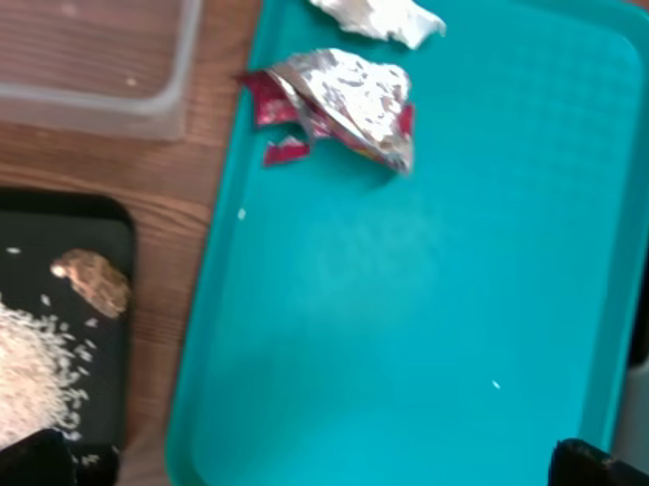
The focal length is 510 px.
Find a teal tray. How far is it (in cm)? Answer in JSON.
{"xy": [436, 310], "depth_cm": 35.4}
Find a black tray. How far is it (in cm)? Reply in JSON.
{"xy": [47, 217], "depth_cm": 32.5}
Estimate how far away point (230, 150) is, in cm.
32.9
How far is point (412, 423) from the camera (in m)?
0.35
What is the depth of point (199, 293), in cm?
32.8
